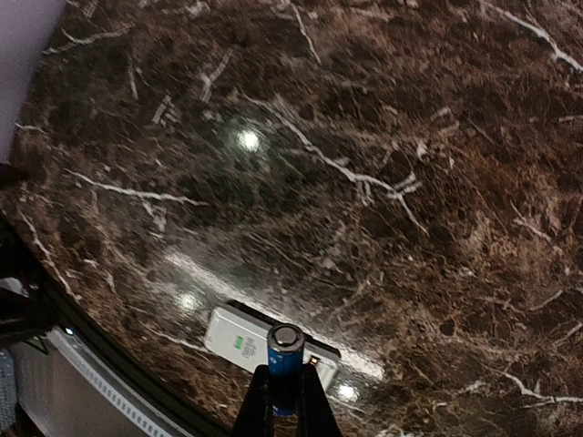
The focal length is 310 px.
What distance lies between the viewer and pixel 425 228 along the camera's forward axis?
10.35 inches

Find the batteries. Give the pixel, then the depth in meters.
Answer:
(286, 355), 0.081 meters

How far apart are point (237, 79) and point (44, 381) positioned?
27.10 inches

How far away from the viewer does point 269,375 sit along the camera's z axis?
85 mm

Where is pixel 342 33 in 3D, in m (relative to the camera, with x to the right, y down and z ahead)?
(0.061, -0.192, 0.280)

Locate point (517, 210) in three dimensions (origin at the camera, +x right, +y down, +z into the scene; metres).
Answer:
(0.219, -0.008, 0.235)

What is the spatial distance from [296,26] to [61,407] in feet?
2.55

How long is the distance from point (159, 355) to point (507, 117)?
477 millimetres

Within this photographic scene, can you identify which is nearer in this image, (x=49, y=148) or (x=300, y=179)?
(x=300, y=179)

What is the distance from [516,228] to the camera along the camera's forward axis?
235mm

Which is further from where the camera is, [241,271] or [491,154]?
[241,271]

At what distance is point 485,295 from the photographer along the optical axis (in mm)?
245

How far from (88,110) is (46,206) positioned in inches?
7.23

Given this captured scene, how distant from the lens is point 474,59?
241 millimetres

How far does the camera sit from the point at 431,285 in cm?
26.2

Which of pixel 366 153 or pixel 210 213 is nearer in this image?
pixel 366 153

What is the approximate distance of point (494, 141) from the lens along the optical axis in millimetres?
240

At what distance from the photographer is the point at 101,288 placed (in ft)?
1.26
